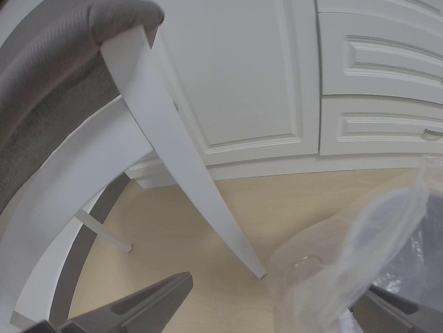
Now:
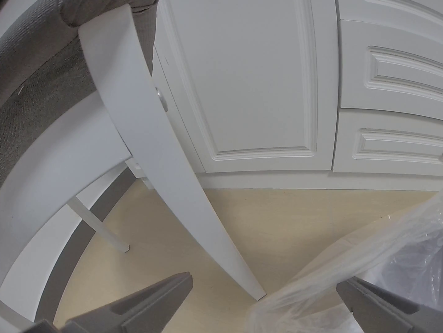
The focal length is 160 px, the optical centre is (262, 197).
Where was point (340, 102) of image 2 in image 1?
[321, 89]
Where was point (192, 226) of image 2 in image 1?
[201, 205]
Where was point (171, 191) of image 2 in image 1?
[184, 175]
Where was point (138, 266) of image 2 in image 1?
[142, 262]
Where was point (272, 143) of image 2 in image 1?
[261, 132]
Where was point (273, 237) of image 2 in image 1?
[269, 220]
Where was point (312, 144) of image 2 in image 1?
[298, 131]
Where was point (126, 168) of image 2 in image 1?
[122, 172]
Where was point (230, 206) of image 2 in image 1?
[226, 196]
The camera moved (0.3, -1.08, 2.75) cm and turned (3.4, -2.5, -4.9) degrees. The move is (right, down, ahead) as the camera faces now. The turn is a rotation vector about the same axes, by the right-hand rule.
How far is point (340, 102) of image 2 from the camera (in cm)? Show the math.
Same point in image 1: (321, 89)
Lens distortion: too large to triangulate
Depth ≈ 29.6 cm
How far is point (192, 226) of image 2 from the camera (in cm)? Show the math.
Same point in image 1: (201, 205)
Lens distortion: too large to triangulate
Depth ≈ 11.2 cm
